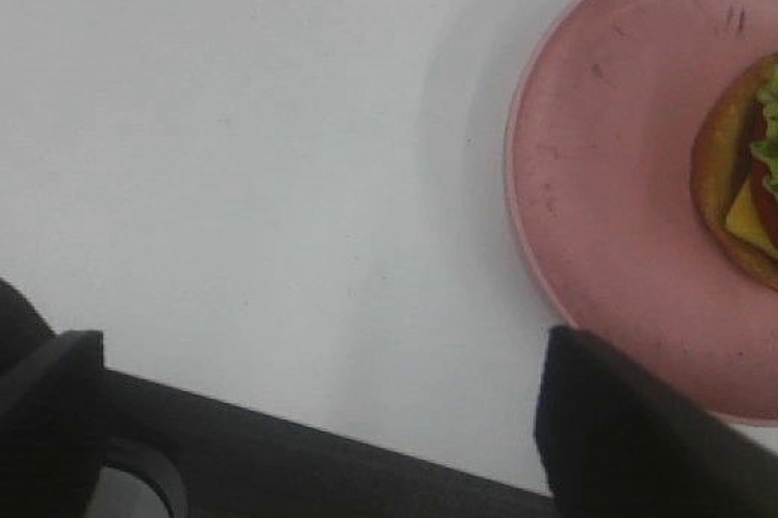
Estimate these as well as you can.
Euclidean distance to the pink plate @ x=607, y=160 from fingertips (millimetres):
254
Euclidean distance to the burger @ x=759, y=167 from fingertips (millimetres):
239
